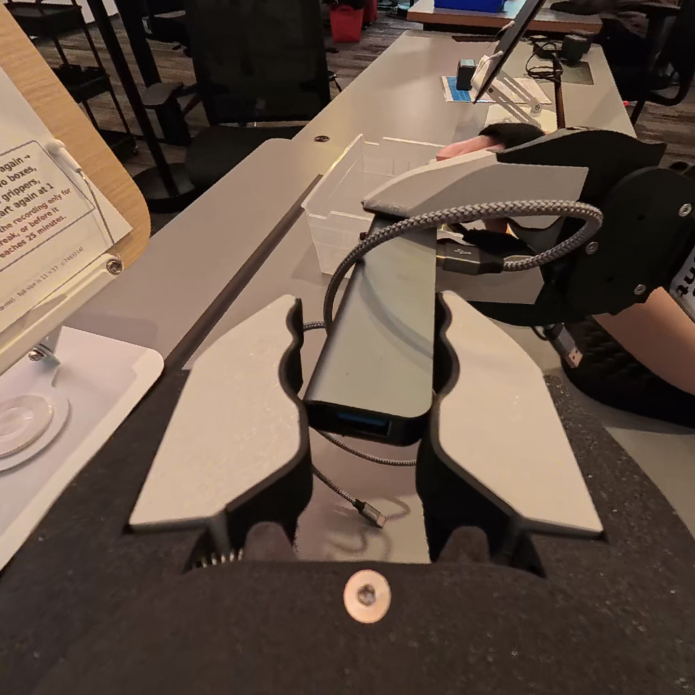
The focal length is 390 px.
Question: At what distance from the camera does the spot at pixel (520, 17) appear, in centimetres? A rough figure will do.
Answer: 74 centimetres.

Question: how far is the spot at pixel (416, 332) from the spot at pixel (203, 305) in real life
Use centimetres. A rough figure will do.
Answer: 42 centimetres.

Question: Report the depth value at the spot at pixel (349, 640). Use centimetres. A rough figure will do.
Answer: 5 centimetres.

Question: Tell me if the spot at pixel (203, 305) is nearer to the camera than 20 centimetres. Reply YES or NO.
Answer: NO.

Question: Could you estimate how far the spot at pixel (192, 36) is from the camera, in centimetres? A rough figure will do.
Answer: 130 centimetres.

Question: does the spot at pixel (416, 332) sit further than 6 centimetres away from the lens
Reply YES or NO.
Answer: YES.

